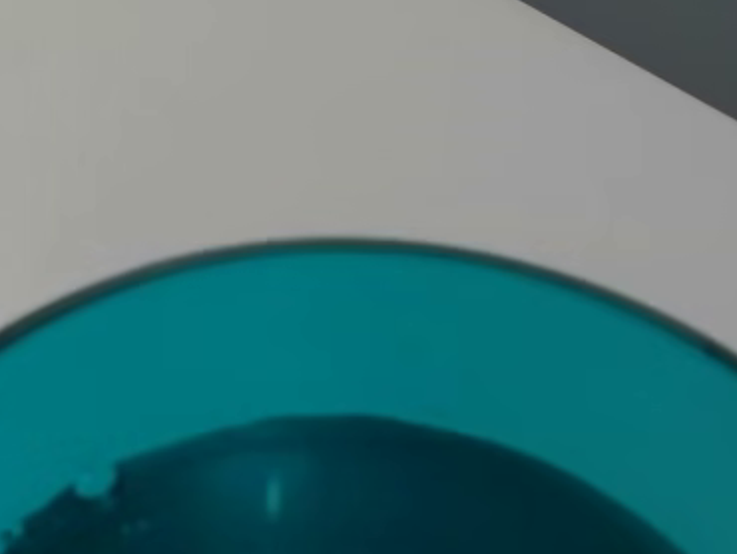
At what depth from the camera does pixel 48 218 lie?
241 mm

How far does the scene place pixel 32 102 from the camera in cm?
26.8

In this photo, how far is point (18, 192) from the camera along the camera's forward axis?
0.807 ft

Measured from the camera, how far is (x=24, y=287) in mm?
225

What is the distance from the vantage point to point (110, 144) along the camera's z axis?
0.26 meters

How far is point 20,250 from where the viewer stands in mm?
233

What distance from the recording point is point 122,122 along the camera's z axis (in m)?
0.27

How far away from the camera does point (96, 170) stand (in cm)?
25.3

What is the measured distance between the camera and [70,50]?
0.28 m
